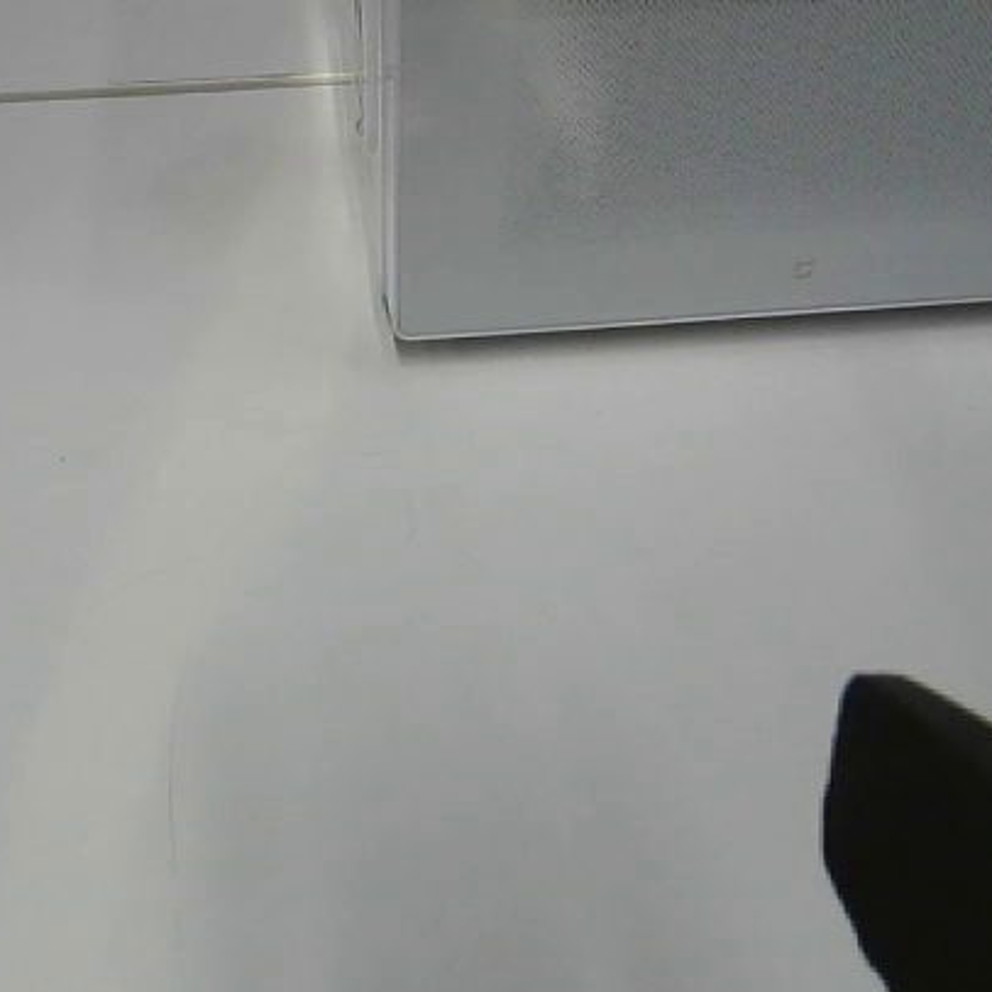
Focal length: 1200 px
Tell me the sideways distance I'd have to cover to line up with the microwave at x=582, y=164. Right by 9.2 cm.
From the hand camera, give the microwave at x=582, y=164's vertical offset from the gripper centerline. Up by 4.0 cm.
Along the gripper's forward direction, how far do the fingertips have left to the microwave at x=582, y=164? 38.0 cm.
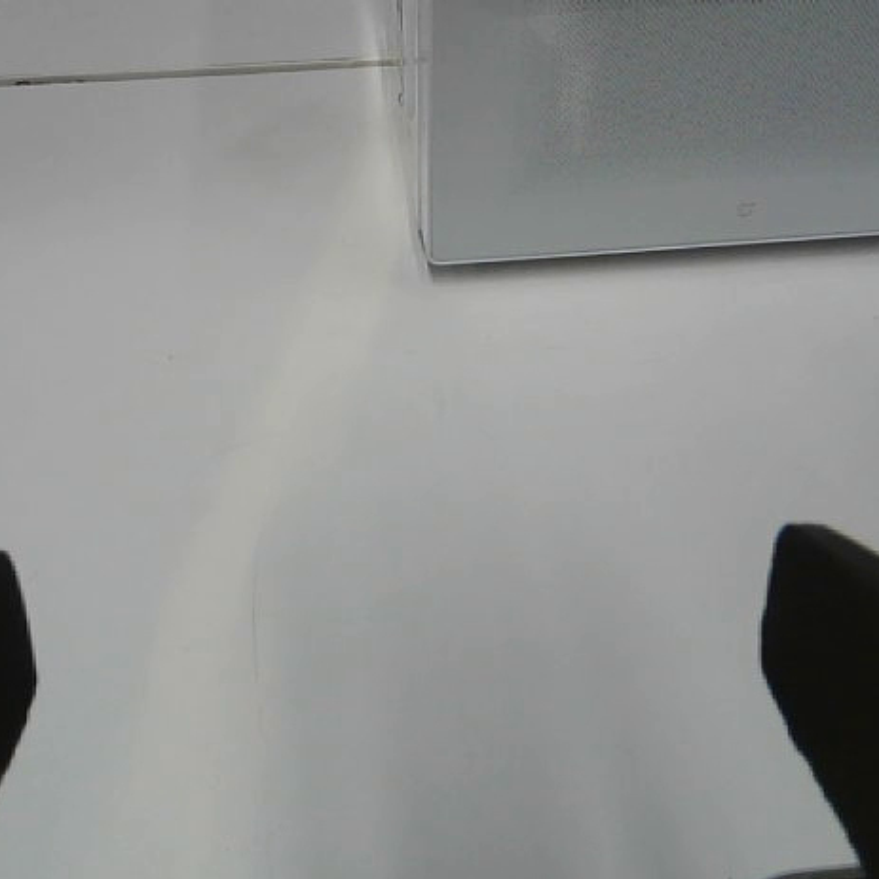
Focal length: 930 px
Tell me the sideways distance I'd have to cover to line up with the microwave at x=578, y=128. Right by 9.4 cm.
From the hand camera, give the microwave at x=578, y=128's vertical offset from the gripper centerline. Up by 4.0 cm.
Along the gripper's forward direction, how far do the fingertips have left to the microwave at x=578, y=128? 38.1 cm.
